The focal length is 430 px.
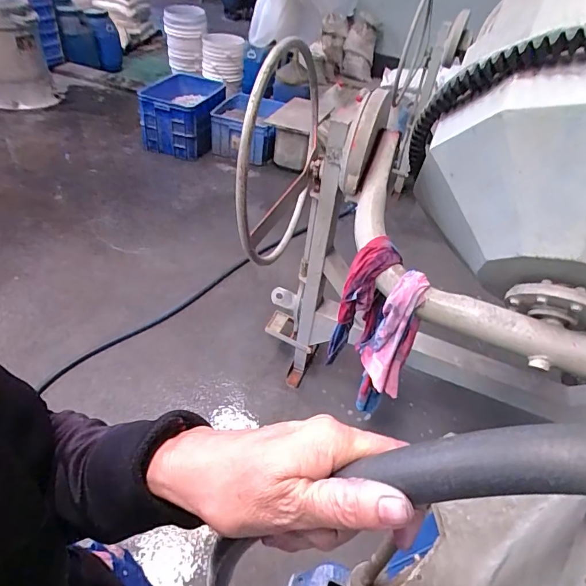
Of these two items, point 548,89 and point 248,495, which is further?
point 548,89

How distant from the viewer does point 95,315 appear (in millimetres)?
1888

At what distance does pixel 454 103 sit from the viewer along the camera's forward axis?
99.0cm

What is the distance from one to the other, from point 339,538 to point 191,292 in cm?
193.6

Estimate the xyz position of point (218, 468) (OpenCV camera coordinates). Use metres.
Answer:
(-0.036, 0.086, 0.209)

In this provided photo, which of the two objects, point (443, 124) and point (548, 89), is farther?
point (443, 124)

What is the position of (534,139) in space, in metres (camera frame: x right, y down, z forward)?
(0.452, -0.287, 0.801)

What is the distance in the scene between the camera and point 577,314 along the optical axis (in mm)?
912

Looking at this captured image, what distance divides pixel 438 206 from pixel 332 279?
0.469m

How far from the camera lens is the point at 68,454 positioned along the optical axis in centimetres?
27.6

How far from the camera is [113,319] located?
1879 mm

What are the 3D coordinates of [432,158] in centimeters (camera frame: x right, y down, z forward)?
(34.7, -33.4, 106.4)

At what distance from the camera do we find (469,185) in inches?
38.87

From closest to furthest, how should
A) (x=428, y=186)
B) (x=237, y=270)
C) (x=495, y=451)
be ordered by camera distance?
(x=495, y=451)
(x=428, y=186)
(x=237, y=270)

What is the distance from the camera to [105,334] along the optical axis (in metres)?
1.803

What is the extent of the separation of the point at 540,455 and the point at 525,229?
868 millimetres

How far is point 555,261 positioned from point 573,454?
848 millimetres

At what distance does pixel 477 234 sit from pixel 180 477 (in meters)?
0.976

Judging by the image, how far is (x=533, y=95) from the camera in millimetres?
815

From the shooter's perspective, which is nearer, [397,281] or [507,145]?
[507,145]

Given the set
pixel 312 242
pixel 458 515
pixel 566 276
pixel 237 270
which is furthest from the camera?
pixel 237 270

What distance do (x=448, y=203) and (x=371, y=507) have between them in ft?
3.407

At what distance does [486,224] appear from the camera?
0.990 meters
